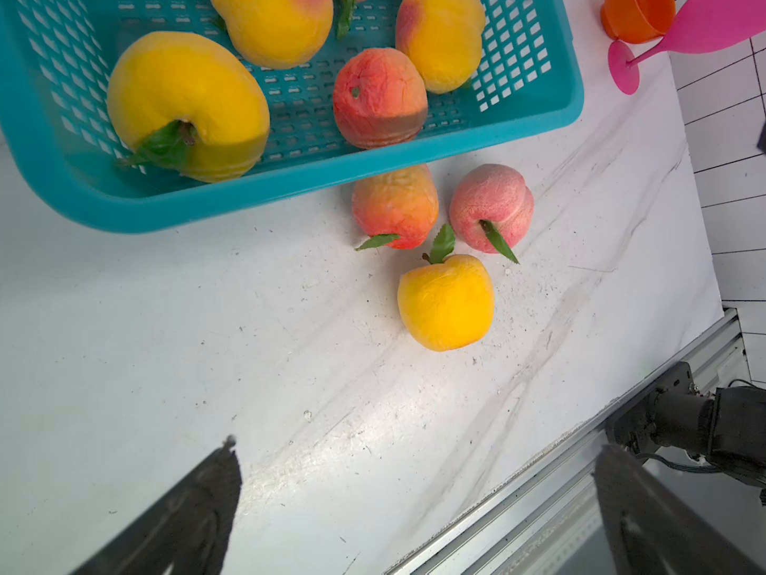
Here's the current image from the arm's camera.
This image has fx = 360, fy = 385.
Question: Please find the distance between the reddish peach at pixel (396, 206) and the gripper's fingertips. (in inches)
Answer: 6.9in.

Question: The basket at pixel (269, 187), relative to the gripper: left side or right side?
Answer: Left, no doubt.

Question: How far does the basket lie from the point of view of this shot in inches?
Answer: Depth: 6.7in.

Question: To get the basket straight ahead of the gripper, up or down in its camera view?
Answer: It's up.

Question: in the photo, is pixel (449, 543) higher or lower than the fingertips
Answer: Pixel (449, 543) is lower in the photo.

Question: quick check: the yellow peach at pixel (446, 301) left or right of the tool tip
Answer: For the yellow peach at pixel (446, 301), it's right.

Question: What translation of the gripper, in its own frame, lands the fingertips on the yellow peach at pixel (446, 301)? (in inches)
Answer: It's 1.1in to the right, 2.0in down and 5.9in forward in the gripper's frame.

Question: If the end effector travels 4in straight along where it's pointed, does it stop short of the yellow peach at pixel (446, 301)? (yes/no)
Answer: yes

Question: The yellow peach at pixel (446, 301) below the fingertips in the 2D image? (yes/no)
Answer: No.

